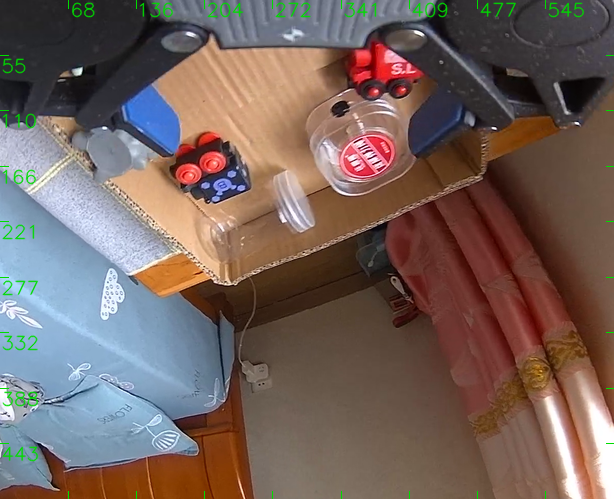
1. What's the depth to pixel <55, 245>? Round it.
0.68 meters
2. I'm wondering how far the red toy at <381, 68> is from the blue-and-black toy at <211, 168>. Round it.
0.14 meters
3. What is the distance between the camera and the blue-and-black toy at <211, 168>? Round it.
0.28 meters
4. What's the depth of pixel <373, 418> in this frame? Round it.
1.15 meters
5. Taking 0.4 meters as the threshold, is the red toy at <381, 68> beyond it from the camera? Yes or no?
No
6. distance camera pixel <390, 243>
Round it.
1.06 meters
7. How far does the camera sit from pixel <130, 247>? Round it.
0.38 meters
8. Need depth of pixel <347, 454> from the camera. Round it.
1.11 meters
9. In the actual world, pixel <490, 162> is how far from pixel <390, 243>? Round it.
0.41 meters
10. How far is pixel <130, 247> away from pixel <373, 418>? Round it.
1.03 meters
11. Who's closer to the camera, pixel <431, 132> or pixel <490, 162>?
Pixel <431, 132>
